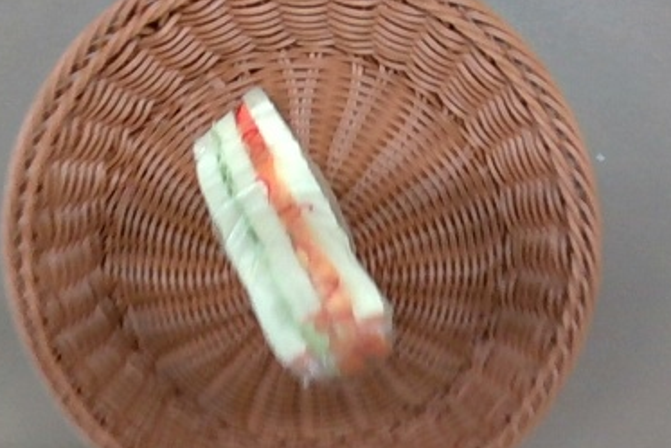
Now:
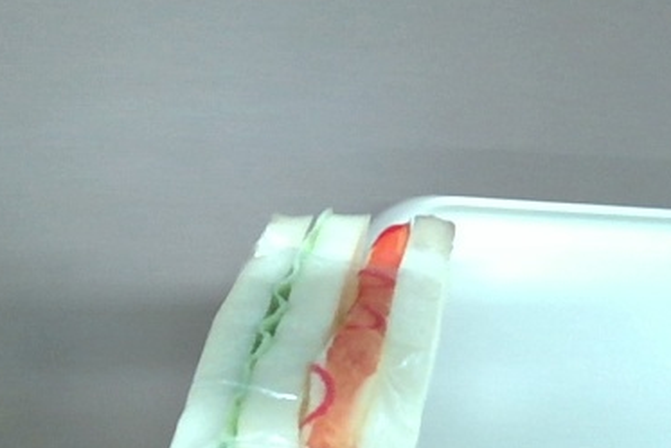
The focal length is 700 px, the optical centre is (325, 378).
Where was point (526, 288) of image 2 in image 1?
out of view
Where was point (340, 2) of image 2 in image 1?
out of view
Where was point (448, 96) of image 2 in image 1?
out of view
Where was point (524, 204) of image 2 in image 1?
out of view
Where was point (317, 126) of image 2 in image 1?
out of view
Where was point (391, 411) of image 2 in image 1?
out of view
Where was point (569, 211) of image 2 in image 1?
out of view
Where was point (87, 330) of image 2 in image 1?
out of view
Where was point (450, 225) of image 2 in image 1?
out of view
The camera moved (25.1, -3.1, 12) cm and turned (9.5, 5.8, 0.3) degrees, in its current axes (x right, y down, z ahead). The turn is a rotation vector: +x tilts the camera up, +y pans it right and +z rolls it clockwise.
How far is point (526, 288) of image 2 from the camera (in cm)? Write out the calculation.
Same point in image 1: out of view, so can't triangulate
Depth by eye ≈ 28.6 cm
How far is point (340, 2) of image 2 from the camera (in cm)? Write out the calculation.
Same point in image 1: out of view, so can't triangulate
Depth by eye ≈ 26.1 cm
